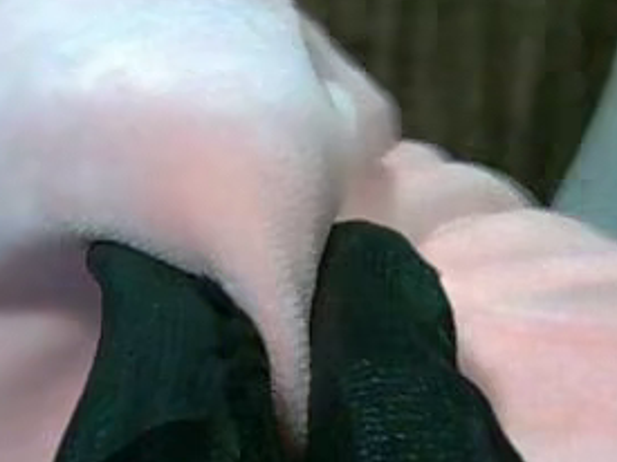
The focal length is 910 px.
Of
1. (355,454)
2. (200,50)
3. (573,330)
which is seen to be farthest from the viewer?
(573,330)

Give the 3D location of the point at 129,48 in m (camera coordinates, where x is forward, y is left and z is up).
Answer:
(0.090, 0.018, 0.018)

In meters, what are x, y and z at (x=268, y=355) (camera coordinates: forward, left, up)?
(0.071, 0.003, -0.009)

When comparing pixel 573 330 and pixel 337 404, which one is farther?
pixel 573 330

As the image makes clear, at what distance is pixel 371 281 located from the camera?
75 millimetres

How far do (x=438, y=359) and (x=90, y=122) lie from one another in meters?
0.039

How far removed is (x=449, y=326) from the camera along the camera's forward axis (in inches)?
2.94

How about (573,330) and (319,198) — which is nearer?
(319,198)

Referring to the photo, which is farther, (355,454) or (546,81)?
(546,81)

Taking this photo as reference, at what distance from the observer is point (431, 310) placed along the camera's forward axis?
0.074 metres

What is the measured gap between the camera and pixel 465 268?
0.138 meters

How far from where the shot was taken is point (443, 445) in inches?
2.51

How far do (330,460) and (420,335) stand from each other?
0.012m

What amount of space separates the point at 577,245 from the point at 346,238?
0.073 meters

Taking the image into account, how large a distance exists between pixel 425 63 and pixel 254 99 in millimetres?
592

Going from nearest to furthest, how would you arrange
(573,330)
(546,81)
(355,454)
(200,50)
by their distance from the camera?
(355,454), (200,50), (573,330), (546,81)

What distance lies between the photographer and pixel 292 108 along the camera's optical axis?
0.083 m

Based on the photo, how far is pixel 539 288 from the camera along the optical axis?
12.7cm

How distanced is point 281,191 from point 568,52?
0.588 meters

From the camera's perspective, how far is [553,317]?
0.118 m

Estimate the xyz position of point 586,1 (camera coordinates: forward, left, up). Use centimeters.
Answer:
(62.0, -18.1, 15.1)

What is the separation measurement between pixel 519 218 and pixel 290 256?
90 mm

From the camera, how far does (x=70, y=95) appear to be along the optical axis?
0.289 ft
